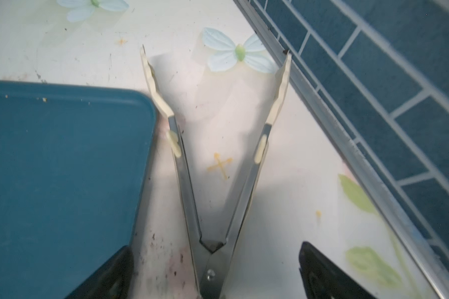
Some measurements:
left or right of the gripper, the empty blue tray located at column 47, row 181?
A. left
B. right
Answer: A. left
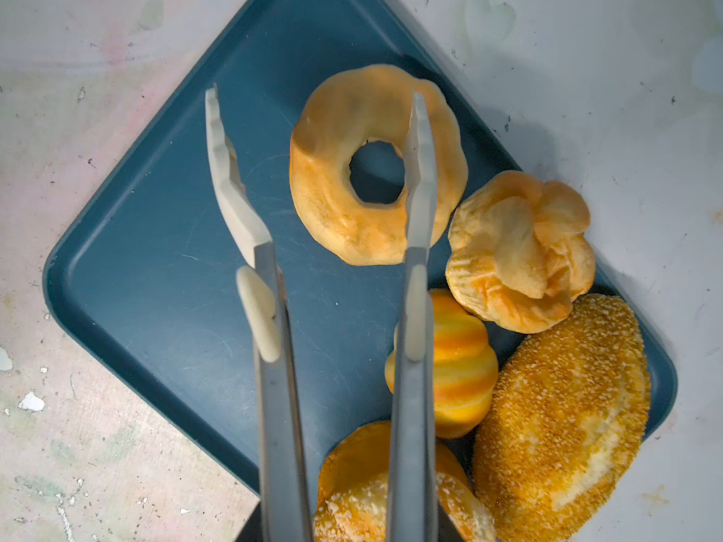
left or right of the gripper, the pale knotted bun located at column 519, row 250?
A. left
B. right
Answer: B. right
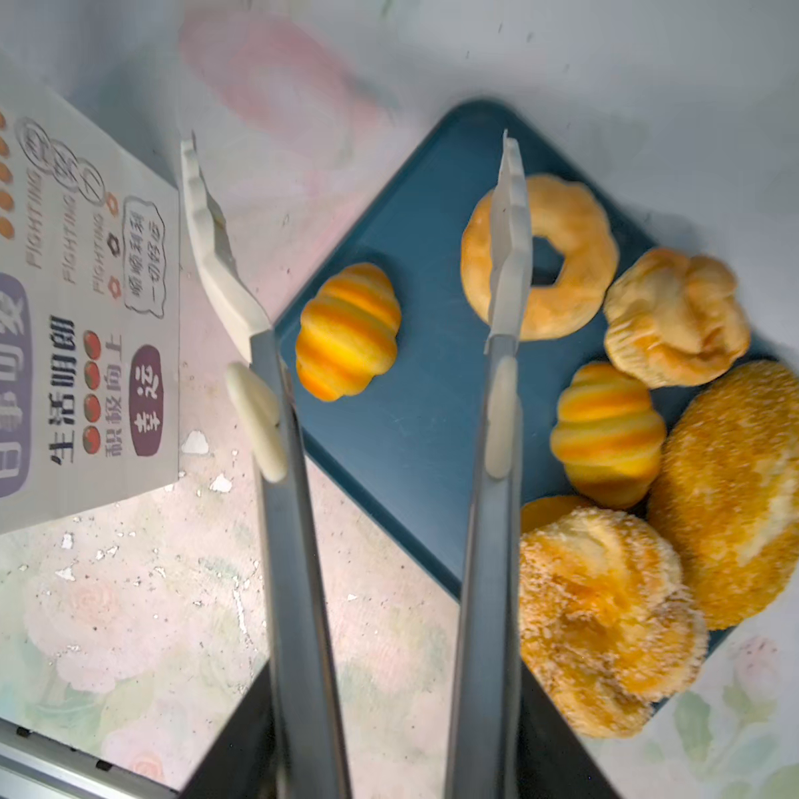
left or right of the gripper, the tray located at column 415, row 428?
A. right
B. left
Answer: A. right
